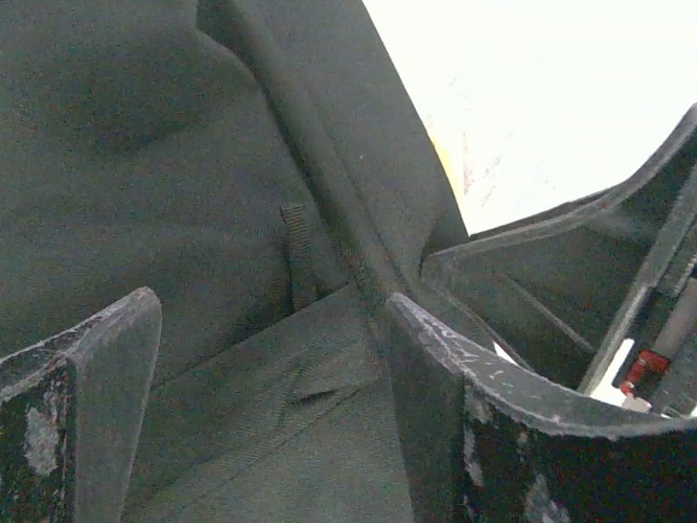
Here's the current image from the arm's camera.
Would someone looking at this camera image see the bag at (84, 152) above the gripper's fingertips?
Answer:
Yes
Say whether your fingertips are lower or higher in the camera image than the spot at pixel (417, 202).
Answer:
Lower
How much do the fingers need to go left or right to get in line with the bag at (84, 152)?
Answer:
Left 6.4 centimeters
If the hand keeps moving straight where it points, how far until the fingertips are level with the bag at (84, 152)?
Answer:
~5.1 centimeters
